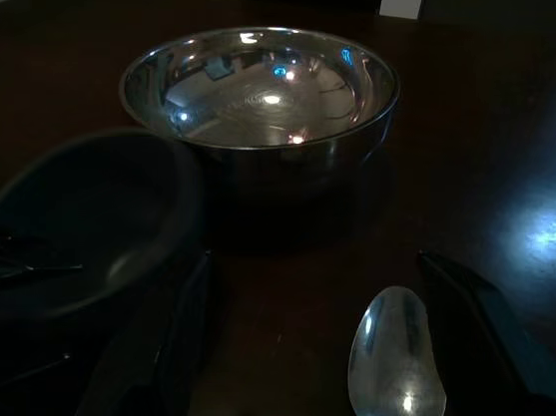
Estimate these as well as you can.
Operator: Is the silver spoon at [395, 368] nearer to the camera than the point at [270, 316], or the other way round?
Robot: silver spoon at [395, 368]
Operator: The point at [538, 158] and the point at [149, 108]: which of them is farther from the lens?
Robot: point at [538, 158]
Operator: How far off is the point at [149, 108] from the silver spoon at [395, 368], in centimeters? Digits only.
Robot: 20.2
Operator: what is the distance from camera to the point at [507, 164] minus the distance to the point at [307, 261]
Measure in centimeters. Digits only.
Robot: 7.5
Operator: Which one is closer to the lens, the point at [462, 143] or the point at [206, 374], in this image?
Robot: point at [206, 374]
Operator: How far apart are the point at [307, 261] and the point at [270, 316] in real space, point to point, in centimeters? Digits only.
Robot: 4.1
